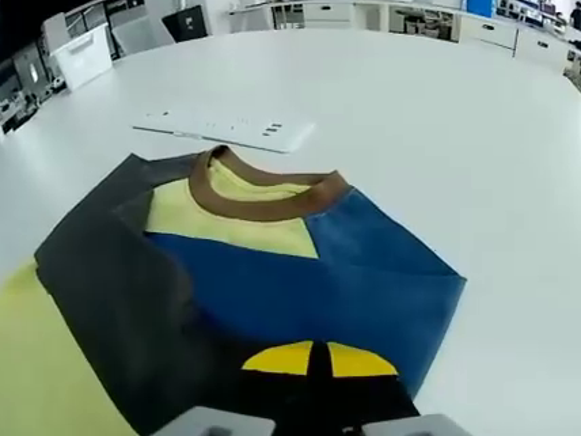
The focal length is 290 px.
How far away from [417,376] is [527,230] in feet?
0.47

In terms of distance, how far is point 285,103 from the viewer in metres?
0.34

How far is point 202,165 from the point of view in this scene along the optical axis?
0.836 ft

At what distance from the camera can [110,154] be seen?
336mm

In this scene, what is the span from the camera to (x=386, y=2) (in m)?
1.46

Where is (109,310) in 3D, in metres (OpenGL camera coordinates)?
(-0.124, -0.063, -0.160)

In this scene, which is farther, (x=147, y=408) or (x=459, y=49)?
(x=459, y=49)

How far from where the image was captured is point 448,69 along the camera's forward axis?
0.39 metres

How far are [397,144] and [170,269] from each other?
22.0 cm

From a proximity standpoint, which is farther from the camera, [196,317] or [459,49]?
[459,49]

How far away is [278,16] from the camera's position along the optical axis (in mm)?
2803

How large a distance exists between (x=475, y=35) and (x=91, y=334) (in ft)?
7.03

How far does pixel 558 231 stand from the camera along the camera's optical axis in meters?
0.15

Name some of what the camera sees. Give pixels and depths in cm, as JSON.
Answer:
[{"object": "grey panel", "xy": [121, 281], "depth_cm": 17.2}, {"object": "blue panel", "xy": [318, 281], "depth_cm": 16.0}, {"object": "flat white template sheet", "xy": [226, 126], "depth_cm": 31.8}, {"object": "brown collar", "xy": [264, 184], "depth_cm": 22.8}]

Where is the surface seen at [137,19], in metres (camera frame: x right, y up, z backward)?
(-1.016, 1.245, -1.314)

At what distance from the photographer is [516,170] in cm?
20.4

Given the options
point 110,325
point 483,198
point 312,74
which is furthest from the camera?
point 312,74

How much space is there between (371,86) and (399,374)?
0.36m
